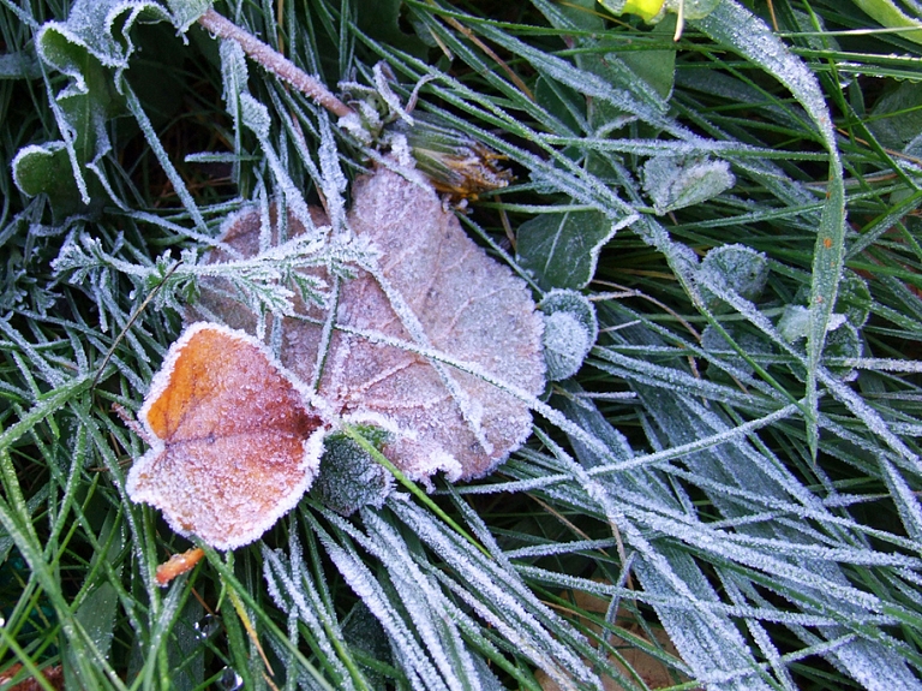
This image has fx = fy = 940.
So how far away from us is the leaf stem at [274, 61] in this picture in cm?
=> Approx. 17.4 cm
